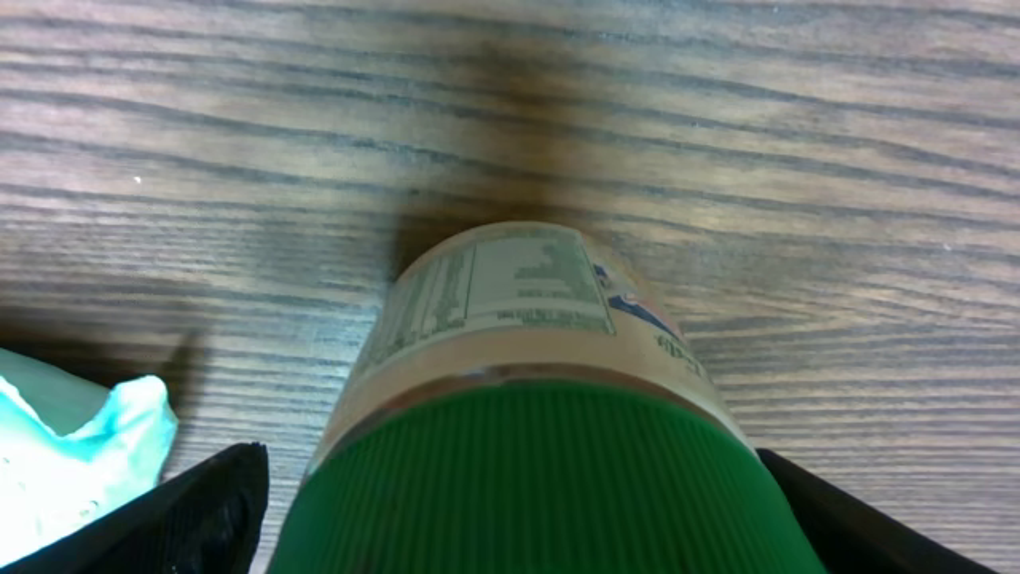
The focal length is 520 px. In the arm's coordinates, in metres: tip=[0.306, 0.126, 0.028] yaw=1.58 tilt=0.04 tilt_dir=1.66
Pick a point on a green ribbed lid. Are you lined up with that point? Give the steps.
Green ribbed lid: pixel (553, 475)
Spot straight below the gripper: (500, 366)
Error right in the image ~ 0.004 m
Error up in the image ~ 0.030 m (as if seen from straight overhead; perspective puts the point's pixel below the landing spot)
Image right, in the arm's axes = (cos(yaw), sin(yaw)) = (cos(1.58), sin(1.58)) = (-0.009, 1.000)
Image up, in the arm's axes = (-sin(yaw), cos(yaw)) = (-1.000, -0.009)
Move = error right * image right + error up * image up = 0.004 * (-0.009, 1.000) + 0.030 * (-1.000, -0.009) = (-0.030, 0.004) m
Target = tip + move = (0.306, 0.126) + (-0.030, 0.004) = (0.276, 0.130) m
Distance to move = sqrt((-0.030)**2 + 0.004**2) = 0.030 m
Lined up (within 0.02 m)? 0.030 >= 0.02, so no
